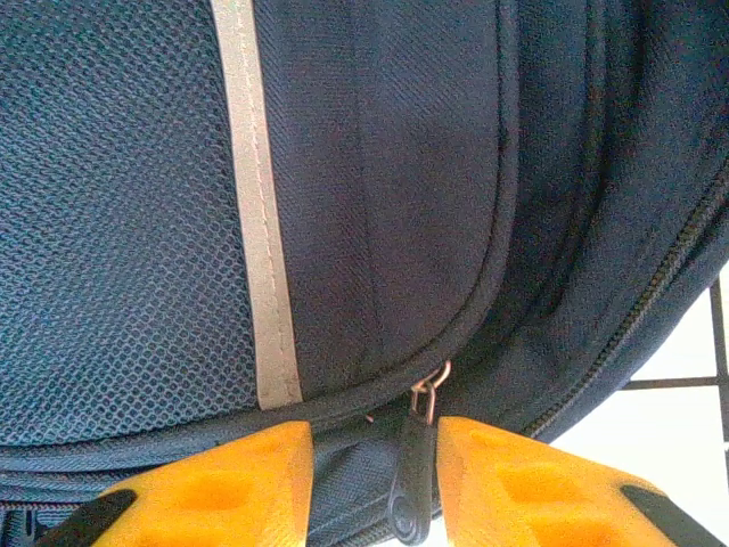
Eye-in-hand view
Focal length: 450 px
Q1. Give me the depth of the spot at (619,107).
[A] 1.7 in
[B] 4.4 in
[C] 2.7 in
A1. [B]

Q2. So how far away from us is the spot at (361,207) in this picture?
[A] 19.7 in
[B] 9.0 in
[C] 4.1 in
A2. [C]

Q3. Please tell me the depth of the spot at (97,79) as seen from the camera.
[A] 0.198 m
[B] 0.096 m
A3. [B]

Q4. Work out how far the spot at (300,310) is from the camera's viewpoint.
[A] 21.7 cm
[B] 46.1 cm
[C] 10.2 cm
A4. [C]

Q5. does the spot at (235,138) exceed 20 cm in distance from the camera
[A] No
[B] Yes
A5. [A]

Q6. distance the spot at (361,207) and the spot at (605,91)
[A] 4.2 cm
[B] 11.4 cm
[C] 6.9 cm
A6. [C]

